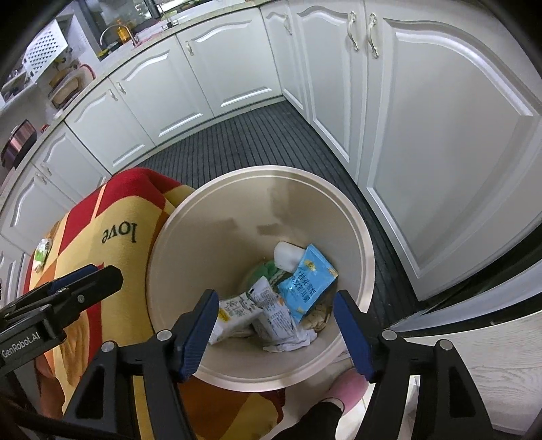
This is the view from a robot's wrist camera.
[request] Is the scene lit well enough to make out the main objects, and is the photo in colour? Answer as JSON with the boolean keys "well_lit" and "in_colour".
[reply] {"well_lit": true, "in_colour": true}
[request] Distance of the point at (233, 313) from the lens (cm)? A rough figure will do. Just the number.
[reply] 28
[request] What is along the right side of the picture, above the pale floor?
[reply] White cabinet doors
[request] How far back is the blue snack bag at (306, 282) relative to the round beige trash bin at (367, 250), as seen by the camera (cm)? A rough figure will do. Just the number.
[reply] 16
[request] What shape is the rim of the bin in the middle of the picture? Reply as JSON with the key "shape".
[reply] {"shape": "round"}
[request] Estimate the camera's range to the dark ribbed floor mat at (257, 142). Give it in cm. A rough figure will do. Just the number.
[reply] 100
